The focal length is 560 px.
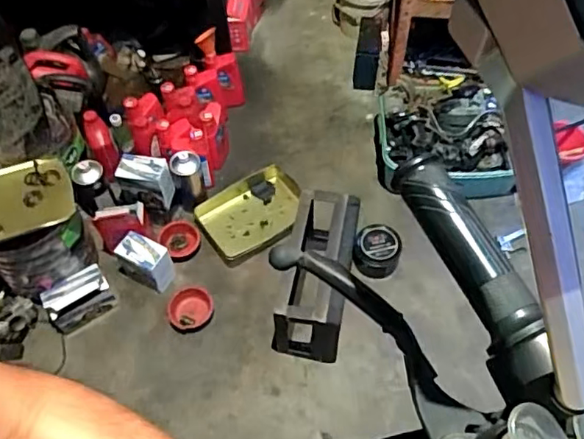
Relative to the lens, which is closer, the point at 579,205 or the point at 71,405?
the point at 71,405

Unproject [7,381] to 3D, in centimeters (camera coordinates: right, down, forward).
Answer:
(-16.7, 9.5, 32.9)

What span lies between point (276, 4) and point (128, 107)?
884mm

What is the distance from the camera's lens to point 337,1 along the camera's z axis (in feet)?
7.16

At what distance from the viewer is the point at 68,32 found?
1848 millimetres

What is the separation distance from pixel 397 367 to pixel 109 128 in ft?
3.58

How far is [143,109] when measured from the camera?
1.70 metres

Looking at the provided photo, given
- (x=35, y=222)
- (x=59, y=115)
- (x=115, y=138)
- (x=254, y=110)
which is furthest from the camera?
(x=254, y=110)

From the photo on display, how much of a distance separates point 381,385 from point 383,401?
65mm

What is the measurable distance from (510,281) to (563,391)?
8.8 centimetres

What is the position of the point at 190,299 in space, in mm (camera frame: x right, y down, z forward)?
(-280, 221, 1548)

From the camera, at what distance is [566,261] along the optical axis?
22.0cm

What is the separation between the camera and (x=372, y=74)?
2119 millimetres

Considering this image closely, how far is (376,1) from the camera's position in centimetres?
203.1

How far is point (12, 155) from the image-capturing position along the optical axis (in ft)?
4.82

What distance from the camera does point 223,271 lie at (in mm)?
1650

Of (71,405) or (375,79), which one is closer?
(71,405)

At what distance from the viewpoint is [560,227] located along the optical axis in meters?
0.21

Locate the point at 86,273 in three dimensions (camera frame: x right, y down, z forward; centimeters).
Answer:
(-55.6, 14.6, 151.1)

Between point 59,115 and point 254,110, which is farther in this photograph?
point 254,110

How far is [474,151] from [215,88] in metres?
0.88

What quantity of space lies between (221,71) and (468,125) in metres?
0.82

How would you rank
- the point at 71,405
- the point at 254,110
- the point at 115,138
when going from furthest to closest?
1. the point at 254,110
2. the point at 115,138
3. the point at 71,405
